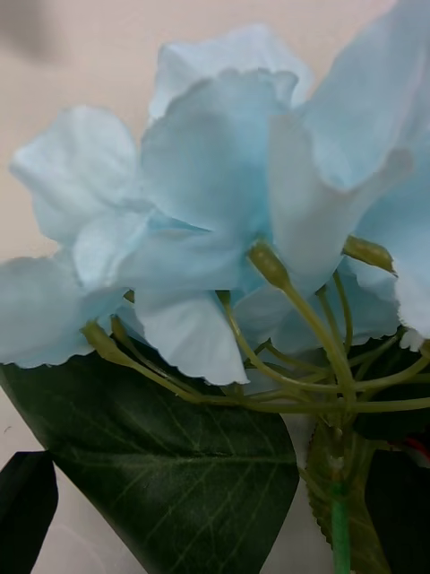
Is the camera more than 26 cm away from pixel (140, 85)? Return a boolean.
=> False
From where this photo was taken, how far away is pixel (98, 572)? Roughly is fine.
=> 13 cm
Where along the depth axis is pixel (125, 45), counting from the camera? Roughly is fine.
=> 16 cm
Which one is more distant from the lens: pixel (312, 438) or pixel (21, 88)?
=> Pixel (21, 88)
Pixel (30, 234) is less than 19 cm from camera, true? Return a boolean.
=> True
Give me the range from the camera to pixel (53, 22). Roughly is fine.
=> 16 cm
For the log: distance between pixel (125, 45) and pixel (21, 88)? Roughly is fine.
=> 5 cm
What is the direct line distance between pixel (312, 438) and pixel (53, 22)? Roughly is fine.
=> 21 cm
